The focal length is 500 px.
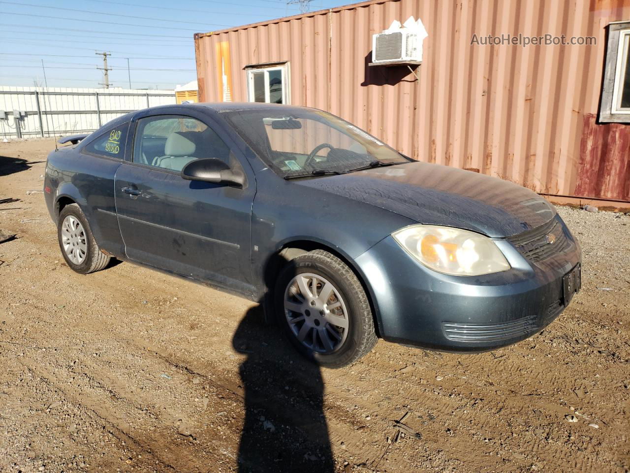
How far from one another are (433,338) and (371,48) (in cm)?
678

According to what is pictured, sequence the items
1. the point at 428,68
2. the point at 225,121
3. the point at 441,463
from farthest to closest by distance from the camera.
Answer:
the point at 428,68
the point at 225,121
the point at 441,463

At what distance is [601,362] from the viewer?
9.93 feet

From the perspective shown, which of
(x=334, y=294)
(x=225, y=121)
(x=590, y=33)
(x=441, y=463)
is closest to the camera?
(x=441, y=463)

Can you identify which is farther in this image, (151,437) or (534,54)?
(534,54)

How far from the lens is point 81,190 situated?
4.38 meters

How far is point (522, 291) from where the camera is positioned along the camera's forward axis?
2545mm

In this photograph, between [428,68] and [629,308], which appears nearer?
[629,308]

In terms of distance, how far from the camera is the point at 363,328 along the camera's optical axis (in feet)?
9.01

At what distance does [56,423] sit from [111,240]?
1978 mm

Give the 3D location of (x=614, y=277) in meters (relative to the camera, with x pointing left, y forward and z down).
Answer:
(-2.63, 4.39, 0.36)

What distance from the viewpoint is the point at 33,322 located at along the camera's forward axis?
372 centimetres

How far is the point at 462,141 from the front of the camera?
25.3 feet

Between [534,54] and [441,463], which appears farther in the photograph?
[534,54]

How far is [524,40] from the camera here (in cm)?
698

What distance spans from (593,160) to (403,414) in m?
5.71

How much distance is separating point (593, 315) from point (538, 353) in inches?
31.9

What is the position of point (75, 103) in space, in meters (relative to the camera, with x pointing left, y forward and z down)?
(12.92, 26.91, -7.17)

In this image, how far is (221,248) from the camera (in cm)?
337

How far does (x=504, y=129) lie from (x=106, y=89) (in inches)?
1046

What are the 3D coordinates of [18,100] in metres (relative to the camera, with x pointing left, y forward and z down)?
(14.70, 24.81, -6.73)

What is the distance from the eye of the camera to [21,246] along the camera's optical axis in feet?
18.8

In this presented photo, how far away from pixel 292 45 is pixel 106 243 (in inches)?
249
